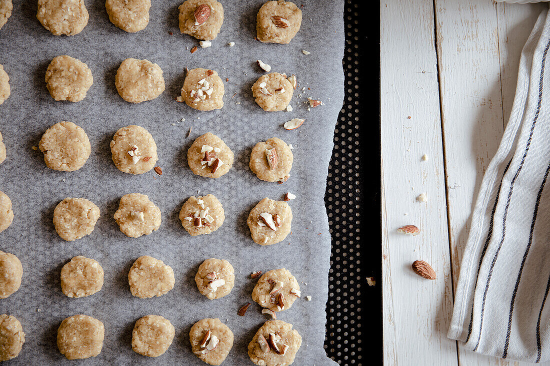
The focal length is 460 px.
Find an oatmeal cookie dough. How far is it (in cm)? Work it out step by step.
Pixel: (274, 344)
Edges: (249, 355), (298, 333)
Size in the image = √((298 − 249)² + (355 − 333)²) = 54 px
Real size ≈ 4.5 cm
Depth = focal length × real size / size in the image = 460 × 4.5 / 54 = 38.3 cm
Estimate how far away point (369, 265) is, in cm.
41.3
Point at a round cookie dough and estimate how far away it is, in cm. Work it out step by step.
Pixel: (65, 147)
Edges: (45, 131), (84, 163)
Size in the image = √((84 − 45)² + (163 − 131)²) = 50 px
Real size ≈ 4.1 cm
Depth = focal length × real size / size in the image = 460 × 4.1 / 50 = 37.7 cm
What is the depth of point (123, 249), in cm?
38.4
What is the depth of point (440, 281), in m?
0.41
